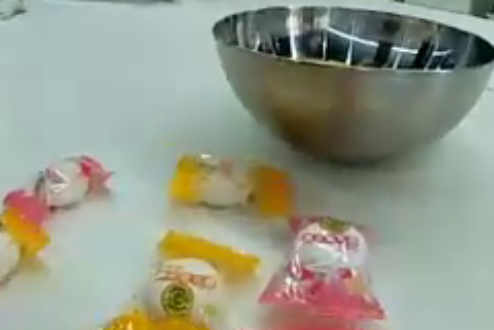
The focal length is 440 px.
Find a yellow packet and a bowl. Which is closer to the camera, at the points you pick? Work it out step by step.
Yellow packet: at (215, 182), depth ≈ 24.5 cm
Bowl: at (361, 85), depth ≈ 21.5 cm
Depths: 21.5 < 24.5
Answer: bowl
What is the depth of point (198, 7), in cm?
92.1
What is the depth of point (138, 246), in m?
0.216
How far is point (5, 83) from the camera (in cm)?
46.0
